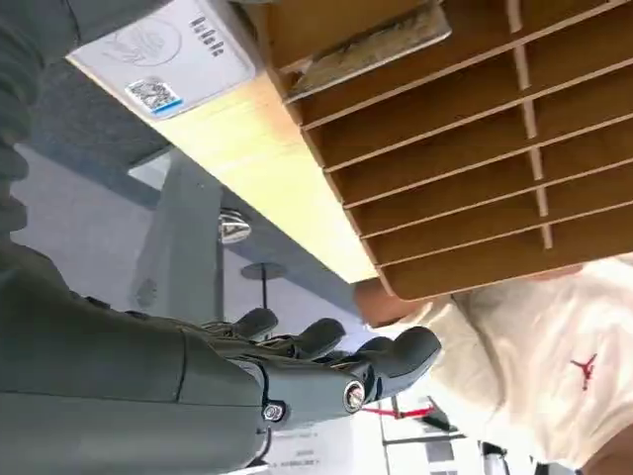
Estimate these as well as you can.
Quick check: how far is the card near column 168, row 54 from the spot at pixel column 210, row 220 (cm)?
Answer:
Roughly 136.6 centimeters in a straight line.
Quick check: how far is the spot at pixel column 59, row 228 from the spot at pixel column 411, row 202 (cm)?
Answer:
Roughly 209.2 centimeters in a straight line.
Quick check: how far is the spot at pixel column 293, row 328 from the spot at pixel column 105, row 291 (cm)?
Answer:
Roughly 193.1 centimeters in a straight line.
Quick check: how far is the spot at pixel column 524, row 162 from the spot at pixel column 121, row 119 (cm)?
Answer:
Roughly 138.4 centimeters in a straight line.
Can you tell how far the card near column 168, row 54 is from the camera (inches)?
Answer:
That's 8.6 inches.
